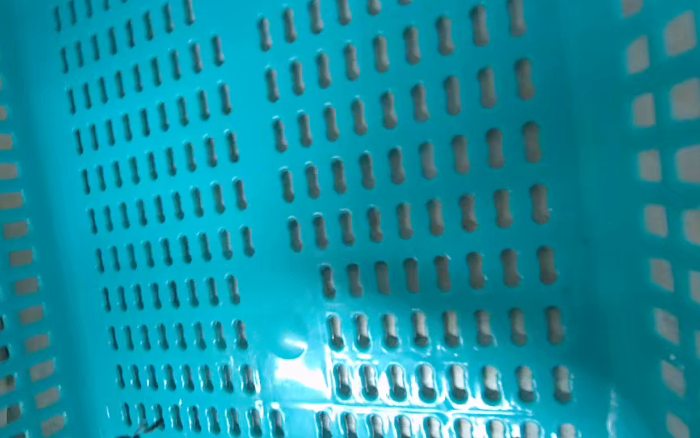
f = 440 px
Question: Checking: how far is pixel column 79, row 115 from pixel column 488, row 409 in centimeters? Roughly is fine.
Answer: About 18 centimetres

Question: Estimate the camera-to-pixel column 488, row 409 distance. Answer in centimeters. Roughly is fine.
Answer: About 13 centimetres

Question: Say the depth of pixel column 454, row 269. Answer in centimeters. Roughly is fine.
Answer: About 13 centimetres

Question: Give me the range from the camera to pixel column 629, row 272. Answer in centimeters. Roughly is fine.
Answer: About 11 centimetres

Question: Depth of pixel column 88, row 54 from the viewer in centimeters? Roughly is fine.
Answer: About 17 centimetres

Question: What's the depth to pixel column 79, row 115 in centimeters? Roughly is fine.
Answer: About 17 centimetres

